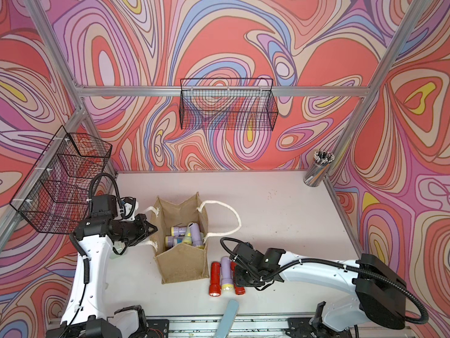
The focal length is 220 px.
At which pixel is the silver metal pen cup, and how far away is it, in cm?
(322, 159), 103.1 cm
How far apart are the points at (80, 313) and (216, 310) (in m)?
0.510
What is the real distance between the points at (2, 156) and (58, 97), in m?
0.341
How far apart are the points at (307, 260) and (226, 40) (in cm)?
77.6
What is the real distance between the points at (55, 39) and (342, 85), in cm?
108.2
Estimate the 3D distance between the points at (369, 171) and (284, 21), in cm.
66.3
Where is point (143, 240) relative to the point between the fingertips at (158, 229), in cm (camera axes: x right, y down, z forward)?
-3.0, 2.3, -6.8
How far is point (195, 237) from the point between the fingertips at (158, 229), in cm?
15.7
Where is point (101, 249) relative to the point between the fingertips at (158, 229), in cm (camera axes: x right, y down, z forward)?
-5.7, -0.3, -27.9
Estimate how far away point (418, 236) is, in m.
0.712
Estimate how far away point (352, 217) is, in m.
1.057
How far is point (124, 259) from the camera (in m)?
0.919
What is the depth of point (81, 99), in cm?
91.3
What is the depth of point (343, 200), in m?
1.119
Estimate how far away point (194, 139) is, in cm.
110.5
